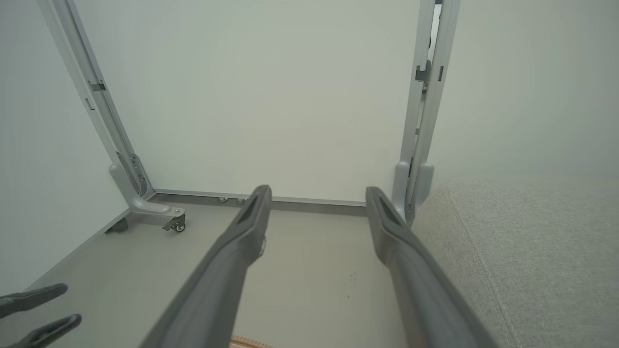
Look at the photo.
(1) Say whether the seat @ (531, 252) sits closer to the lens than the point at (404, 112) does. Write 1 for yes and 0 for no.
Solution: 1
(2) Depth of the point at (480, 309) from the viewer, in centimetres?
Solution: 25.0 centimetres.
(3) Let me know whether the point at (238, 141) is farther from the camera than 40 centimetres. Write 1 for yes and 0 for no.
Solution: 1
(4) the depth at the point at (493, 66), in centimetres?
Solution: 55.0 centimetres.
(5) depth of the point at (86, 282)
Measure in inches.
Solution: 26.9 inches.
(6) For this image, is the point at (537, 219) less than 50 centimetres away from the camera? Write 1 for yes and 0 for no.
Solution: 1
